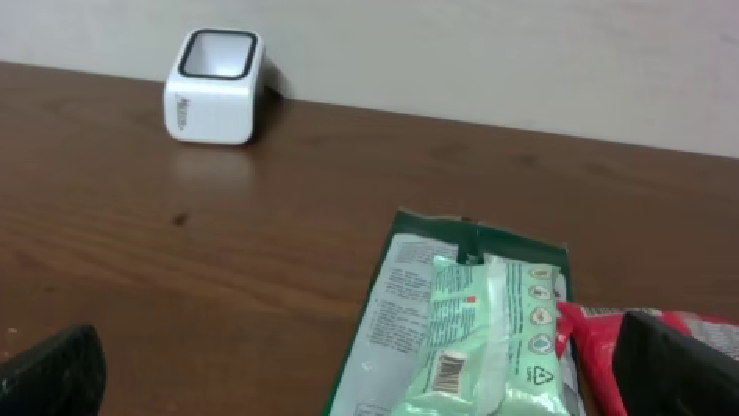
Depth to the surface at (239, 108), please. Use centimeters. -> It's about 48.5cm away.
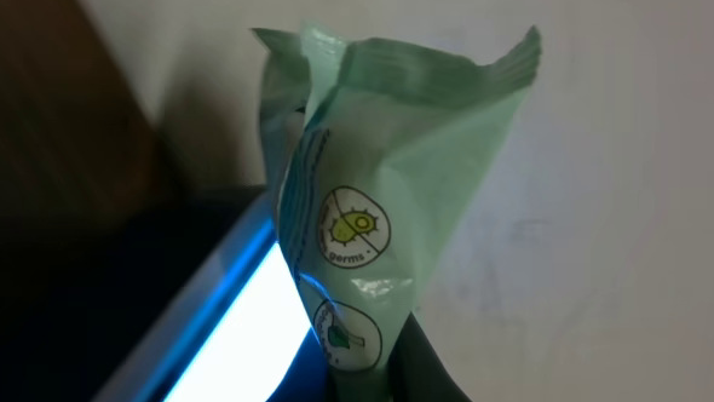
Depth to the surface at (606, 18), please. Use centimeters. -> It's about 12.5cm away.
